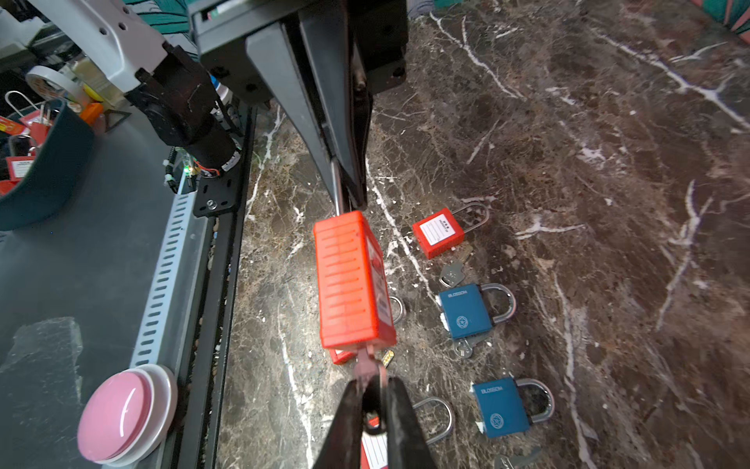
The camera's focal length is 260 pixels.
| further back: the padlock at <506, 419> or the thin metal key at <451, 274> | the thin metal key |
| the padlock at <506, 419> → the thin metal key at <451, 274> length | 12.8 cm |
